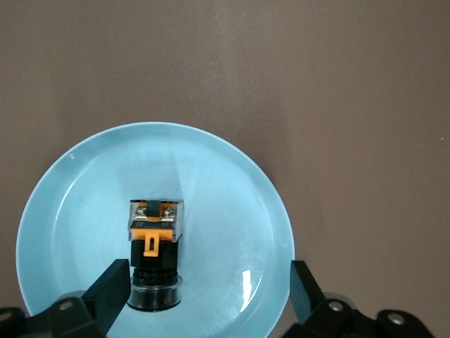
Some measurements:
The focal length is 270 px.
Query: Gripper needs to go left or right to reach the blue plate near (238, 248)?
Result: Right
Query: Vertically, in the gripper's view, how far is the blue plate from the jaws' center line?
Result: Up 0.4 cm
Query: Would the gripper still be short of the blue plate after advancing 2 cm in the direction it points?
Result: Yes
